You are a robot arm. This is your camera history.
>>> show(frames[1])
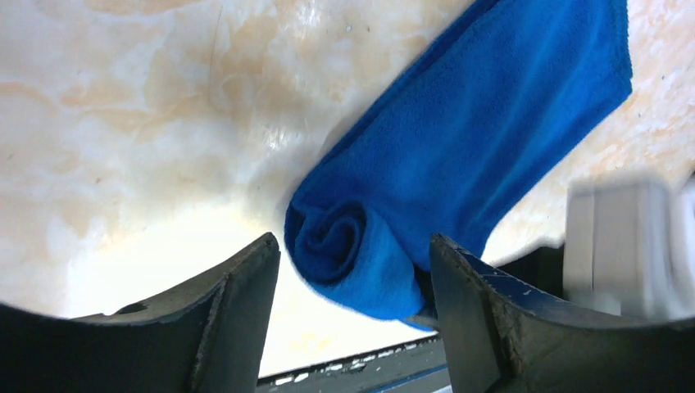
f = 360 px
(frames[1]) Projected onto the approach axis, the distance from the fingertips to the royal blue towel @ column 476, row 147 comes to 78 millimetres.
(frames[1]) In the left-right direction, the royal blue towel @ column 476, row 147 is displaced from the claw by 74 millimetres right.
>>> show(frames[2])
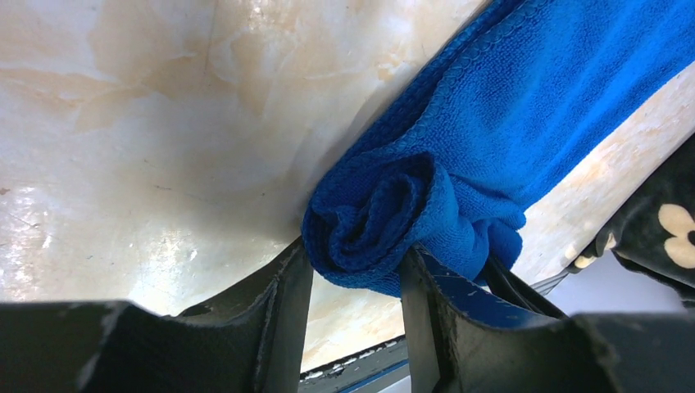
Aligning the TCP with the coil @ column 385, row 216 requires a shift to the right.
